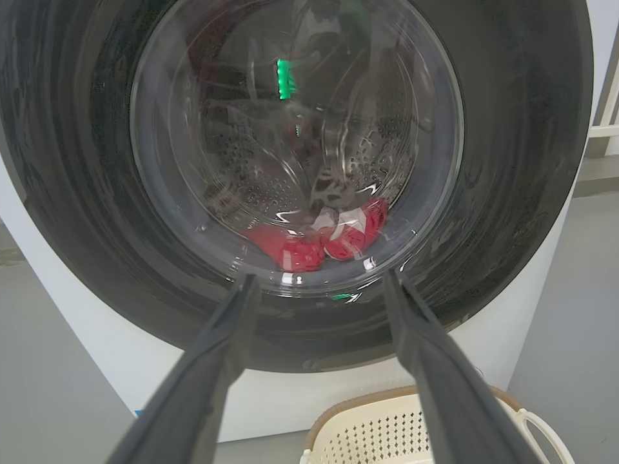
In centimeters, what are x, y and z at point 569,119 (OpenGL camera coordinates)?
(20.5, 8.9, -22.9)

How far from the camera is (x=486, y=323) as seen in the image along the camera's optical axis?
1.311 feet

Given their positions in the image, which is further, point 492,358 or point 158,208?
point 492,358

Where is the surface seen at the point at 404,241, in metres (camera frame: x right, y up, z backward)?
(0.104, -0.011, -0.341)

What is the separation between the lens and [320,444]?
0.39 metres

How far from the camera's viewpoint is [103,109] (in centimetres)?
24.1

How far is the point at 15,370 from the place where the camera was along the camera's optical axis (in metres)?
0.72

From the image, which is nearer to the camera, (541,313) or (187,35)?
(187,35)

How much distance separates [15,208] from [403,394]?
46.6cm

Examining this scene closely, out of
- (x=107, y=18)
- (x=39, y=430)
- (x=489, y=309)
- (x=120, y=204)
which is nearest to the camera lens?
(x=107, y=18)

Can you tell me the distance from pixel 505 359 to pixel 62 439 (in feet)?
2.46

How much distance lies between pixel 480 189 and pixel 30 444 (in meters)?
0.82

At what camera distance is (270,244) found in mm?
382

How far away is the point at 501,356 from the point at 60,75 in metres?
0.57

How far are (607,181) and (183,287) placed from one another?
1472 mm

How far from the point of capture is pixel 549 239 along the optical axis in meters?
0.34

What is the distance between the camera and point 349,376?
17.11 inches

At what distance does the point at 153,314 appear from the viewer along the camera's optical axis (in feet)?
1.04

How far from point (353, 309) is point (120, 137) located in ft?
0.88

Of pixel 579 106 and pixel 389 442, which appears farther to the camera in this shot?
pixel 389 442

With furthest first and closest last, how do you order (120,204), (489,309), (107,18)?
1. (489,309)
2. (120,204)
3. (107,18)

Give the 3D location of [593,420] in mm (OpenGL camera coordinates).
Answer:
(451, -302, -460)

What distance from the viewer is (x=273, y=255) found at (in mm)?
383
